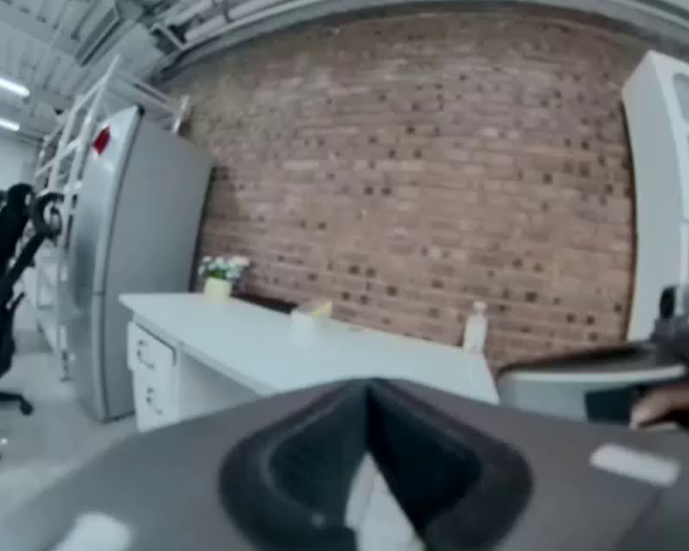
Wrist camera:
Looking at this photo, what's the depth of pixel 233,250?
1.35 meters
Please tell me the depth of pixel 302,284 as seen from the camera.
1.18 meters
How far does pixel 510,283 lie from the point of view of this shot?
0.86 meters
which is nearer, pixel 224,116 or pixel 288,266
pixel 288,266
